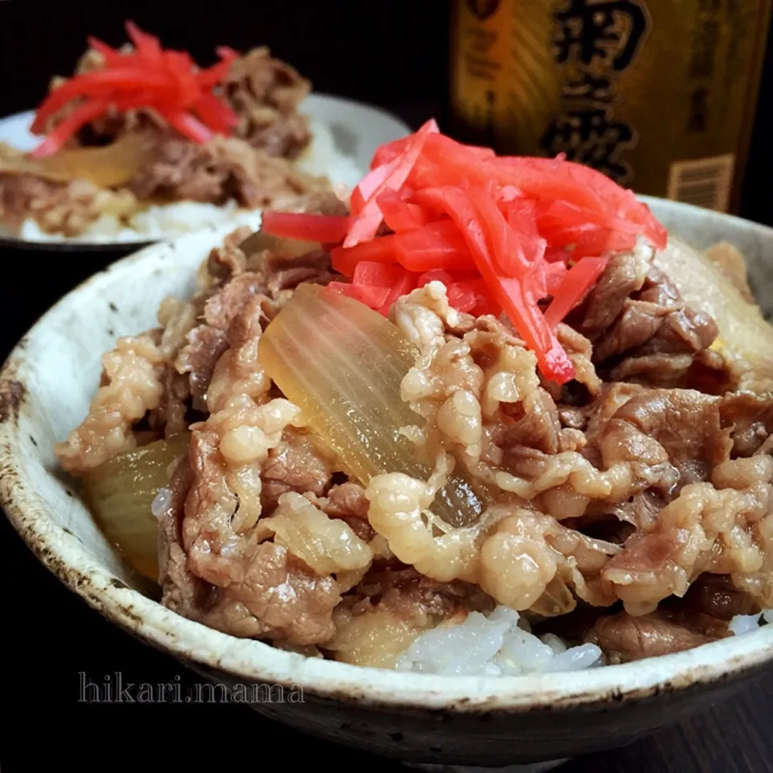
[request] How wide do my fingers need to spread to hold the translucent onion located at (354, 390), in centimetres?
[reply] 2.3 centimetres
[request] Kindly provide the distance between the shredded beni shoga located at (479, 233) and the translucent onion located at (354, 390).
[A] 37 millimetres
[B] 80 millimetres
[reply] A
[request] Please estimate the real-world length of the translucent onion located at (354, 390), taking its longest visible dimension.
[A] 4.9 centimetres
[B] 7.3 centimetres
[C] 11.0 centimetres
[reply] A
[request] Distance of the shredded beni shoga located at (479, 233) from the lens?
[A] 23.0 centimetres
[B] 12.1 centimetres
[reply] A
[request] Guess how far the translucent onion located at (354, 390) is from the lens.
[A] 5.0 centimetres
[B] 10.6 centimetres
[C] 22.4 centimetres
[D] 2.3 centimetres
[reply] C
